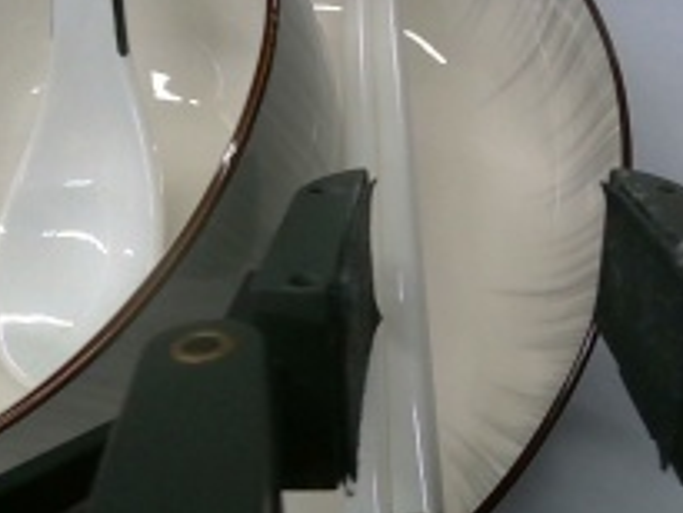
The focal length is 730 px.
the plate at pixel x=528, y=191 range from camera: 14 centimeters.
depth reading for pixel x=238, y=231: 10 centimeters.
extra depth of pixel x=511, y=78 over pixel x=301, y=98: 5 centimeters.
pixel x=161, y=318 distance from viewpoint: 9 centimeters.
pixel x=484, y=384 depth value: 13 centimeters.
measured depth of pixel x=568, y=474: 13 centimeters.
